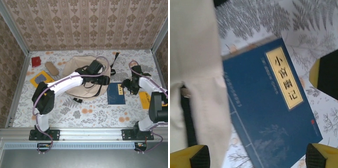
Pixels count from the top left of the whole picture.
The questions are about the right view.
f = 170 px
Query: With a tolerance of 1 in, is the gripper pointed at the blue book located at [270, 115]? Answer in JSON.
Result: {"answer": false}
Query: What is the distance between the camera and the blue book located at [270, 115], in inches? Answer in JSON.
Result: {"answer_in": 9.5}
